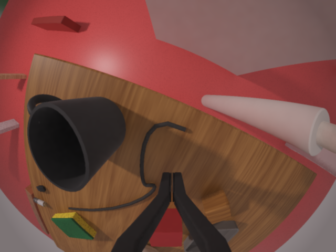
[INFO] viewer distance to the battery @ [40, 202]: 19.2 cm
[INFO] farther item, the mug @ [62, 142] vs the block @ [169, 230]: the block
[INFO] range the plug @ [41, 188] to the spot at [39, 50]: 163.6 cm
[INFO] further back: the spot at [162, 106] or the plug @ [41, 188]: the plug @ [41, 188]
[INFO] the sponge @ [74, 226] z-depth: 18.1 cm
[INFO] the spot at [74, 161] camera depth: 12.2 cm
